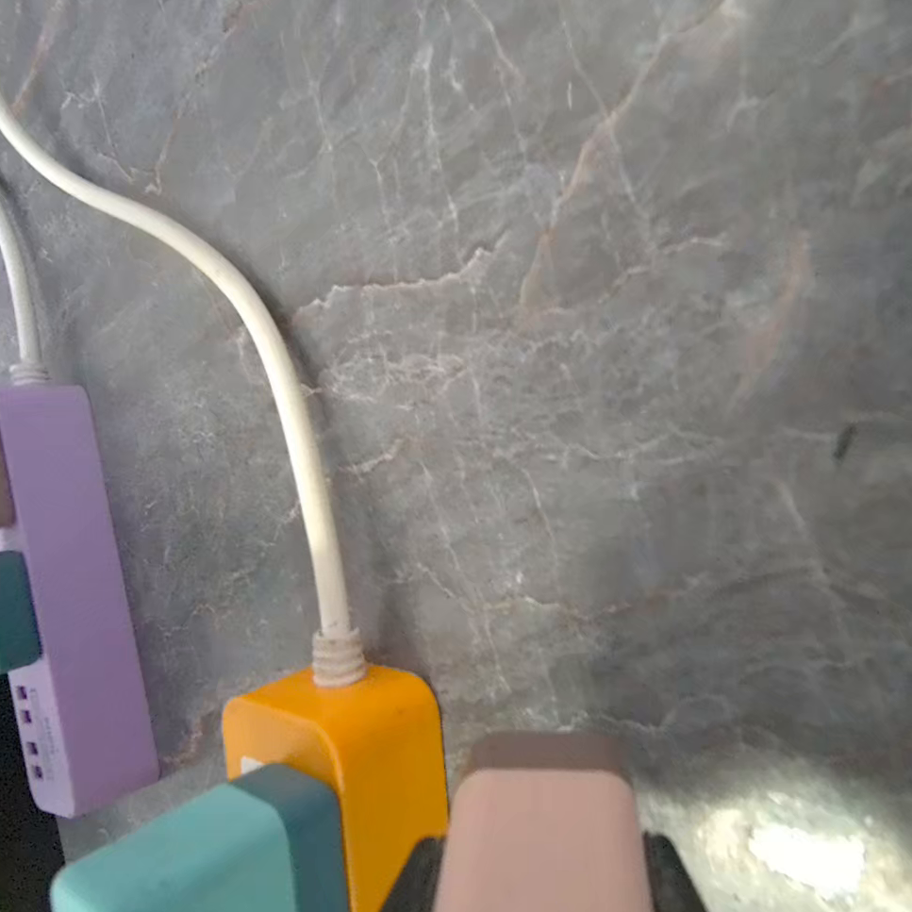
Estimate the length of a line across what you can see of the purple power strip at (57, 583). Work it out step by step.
True size ~ 15.6 cm
Edge pixels: (19, 386), (100, 806)
Apparent size = sqrt((100 - 19)**2 + (806 - 386)**2) = 428 px
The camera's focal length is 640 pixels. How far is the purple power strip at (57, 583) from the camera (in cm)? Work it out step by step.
Depth = focal length * true size / apparent size = 640 * 15.6 / 428 = 23.3 cm
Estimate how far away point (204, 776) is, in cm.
24.2
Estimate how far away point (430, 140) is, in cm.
14.3
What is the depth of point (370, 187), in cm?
15.6
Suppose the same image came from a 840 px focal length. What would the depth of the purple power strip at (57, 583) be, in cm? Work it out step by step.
Depth = focal length * true size / apparent size = 840 * 15.6 / 428 = 30.6 cm
